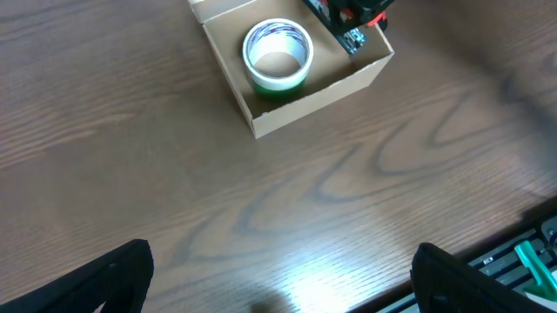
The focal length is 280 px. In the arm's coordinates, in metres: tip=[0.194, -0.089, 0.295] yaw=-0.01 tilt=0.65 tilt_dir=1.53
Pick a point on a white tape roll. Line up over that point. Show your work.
White tape roll: at (277, 35)
Going straight down, the gripper lands at: (273, 222)
Offset right in the image ≈ 0.001 m
Offset up in the image ≈ 0.253 m
Image right, in the arm's axes = (cos(yaw), sin(yaw)) = (cos(-0.01), sin(-0.01)) = (1.000, -0.010)
Image up, in the arm's axes = (-sin(yaw), cos(yaw)) = (0.010, 1.000)
Move = offset right × image right + offset up × image up = 0.001 × (1.000, -0.010) + 0.253 × (0.010, 1.000) = (0.004, 0.253) m
Target = tip + move = (0.194, -0.089) + (0.004, 0.253) = (0.198, 0.164) m
Length of the move = √(0.004² + 0.253²) = 0.253 m
Already lined up (within 0.02 m)? 0.253 ≥ 0.02, so no
